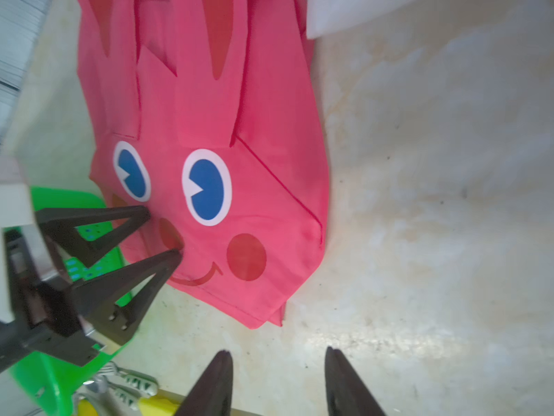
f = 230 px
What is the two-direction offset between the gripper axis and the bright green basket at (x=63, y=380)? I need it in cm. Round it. left by 21 cm, then down by 14 cm
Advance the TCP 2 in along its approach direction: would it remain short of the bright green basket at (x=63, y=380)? yes
